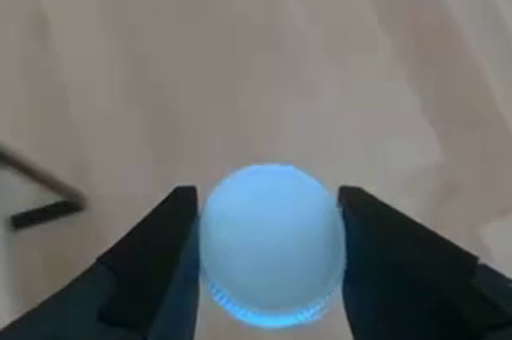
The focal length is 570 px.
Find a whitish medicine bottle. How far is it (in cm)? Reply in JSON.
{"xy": [269, 238], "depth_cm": 9.6}
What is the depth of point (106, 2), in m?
0.441
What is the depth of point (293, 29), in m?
0.422
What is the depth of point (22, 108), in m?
0.424
